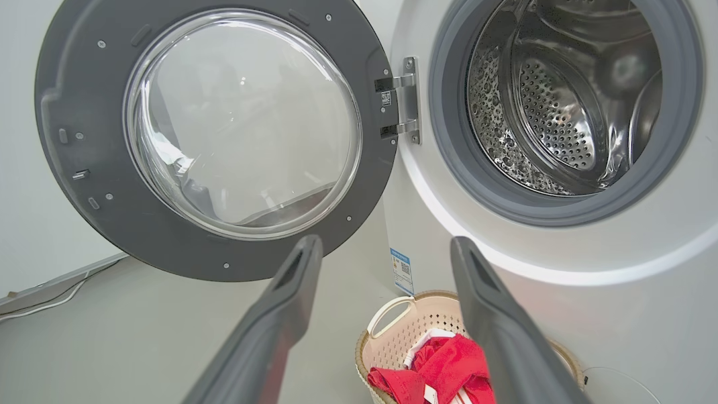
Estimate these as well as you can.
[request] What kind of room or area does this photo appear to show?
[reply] A laundry area
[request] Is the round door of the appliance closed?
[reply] No, it's open
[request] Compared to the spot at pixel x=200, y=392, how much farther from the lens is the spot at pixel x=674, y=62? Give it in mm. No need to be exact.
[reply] ~228 millimetres
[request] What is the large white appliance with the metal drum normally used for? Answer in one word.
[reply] Washing
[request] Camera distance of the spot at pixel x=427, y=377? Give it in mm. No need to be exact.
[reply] ~472 millimetres
